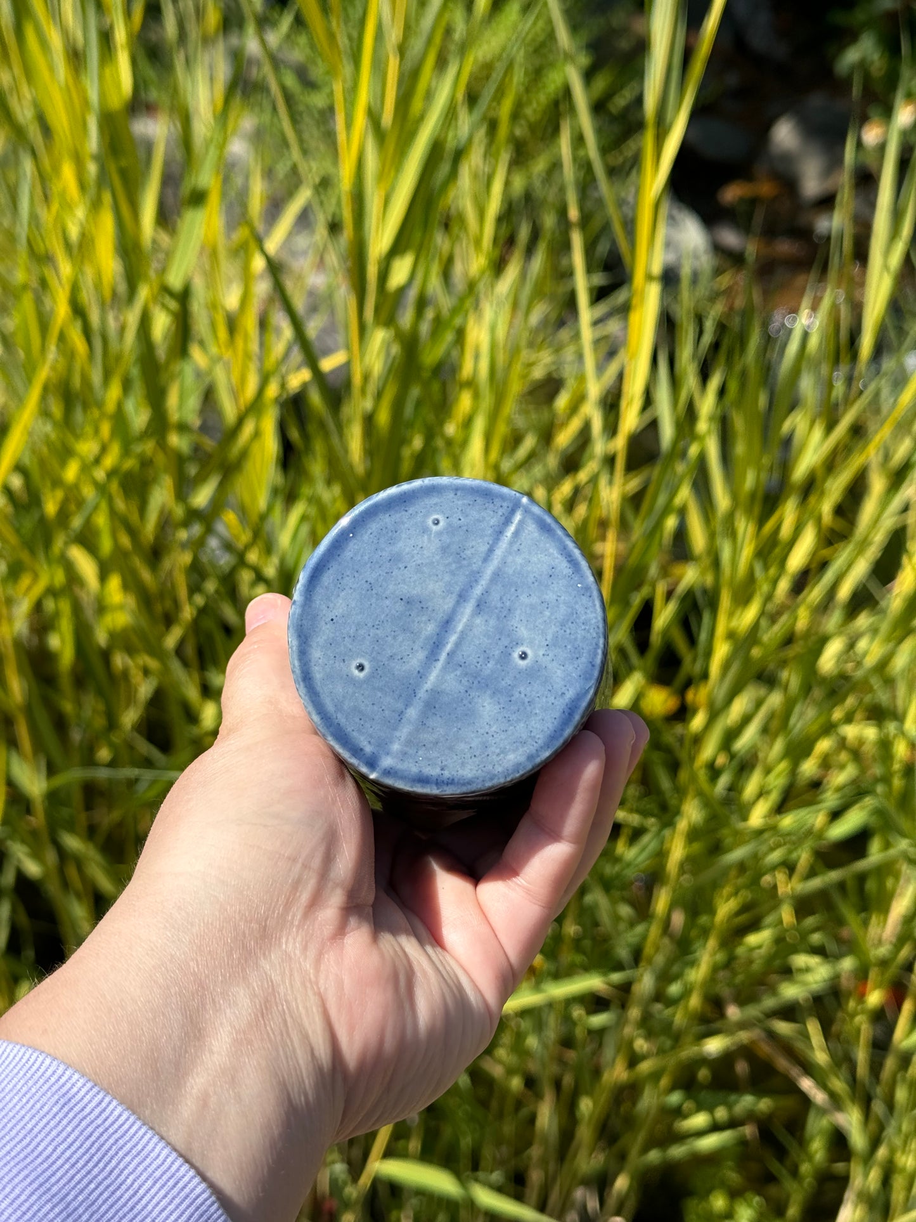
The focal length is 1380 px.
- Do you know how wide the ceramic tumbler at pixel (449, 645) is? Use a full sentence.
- The span of the ceramic tumbler at pixel (449, 645) from edge to edge is 3.1 inches.
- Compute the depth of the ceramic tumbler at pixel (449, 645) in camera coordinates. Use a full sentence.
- The estimated depth of the ceramic tumbler at pixel (449, 645) from the camera is 13.3 inches.
